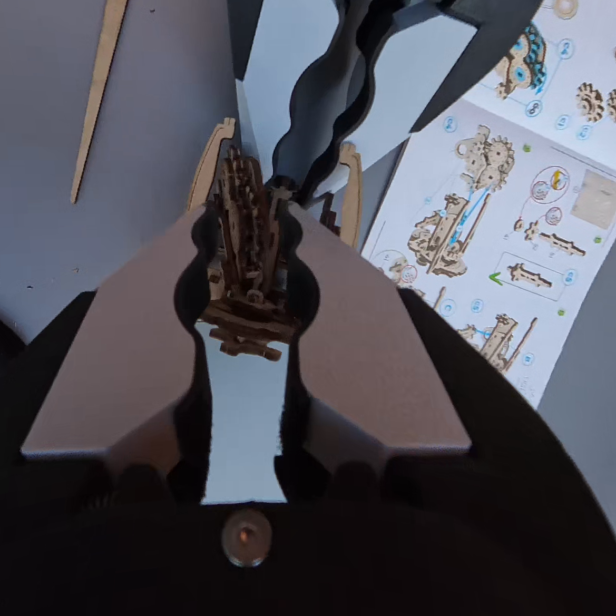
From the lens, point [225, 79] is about 179 mm away.
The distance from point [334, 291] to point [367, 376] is 23 mm.
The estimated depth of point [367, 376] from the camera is 79 mm.
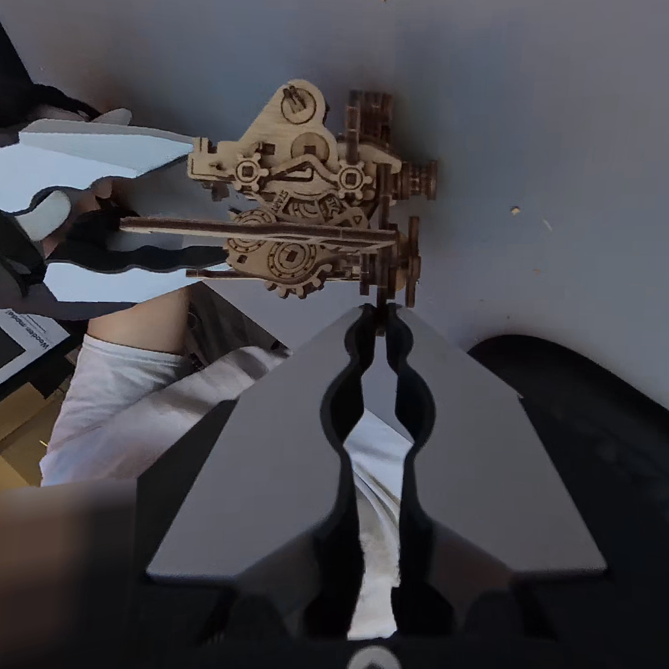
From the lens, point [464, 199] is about 164 mm away.
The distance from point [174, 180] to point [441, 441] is 288 mm.
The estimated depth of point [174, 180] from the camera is 317 mm.
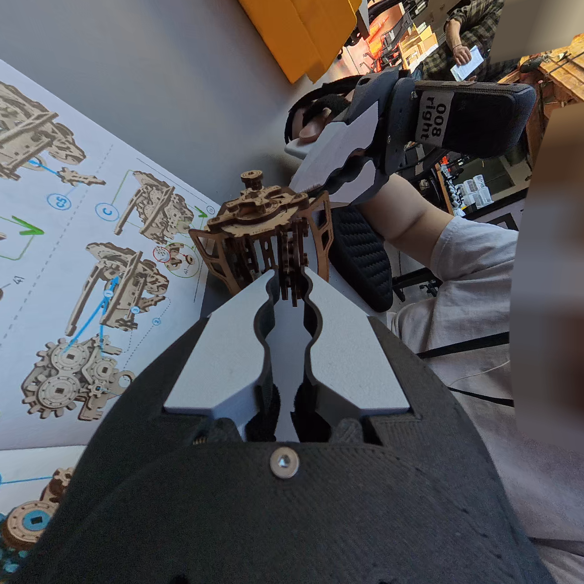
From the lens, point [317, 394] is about 70 mm away.
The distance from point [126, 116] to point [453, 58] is 3470 mm.
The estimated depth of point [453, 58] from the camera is 2346 mm.
